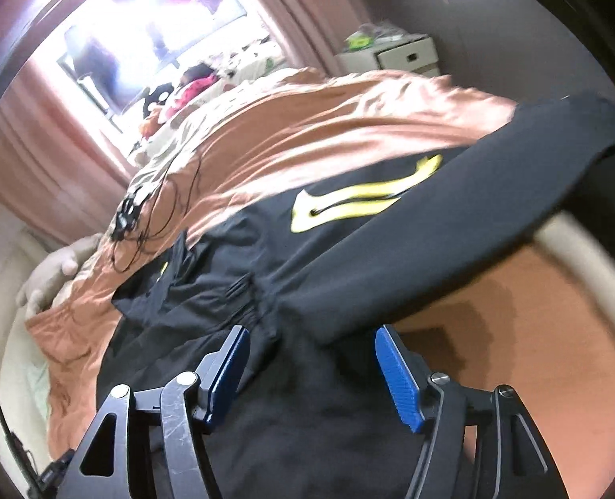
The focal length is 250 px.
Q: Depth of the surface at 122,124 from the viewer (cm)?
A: roughly 135.9cm
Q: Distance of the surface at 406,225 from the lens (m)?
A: roughly 0.164m
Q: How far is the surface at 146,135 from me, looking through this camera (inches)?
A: roughly 49.7in
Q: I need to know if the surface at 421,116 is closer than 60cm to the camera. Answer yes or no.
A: yes
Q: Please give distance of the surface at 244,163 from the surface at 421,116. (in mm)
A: roughly 342mm
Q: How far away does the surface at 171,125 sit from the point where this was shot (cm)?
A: roughly 109.5cm
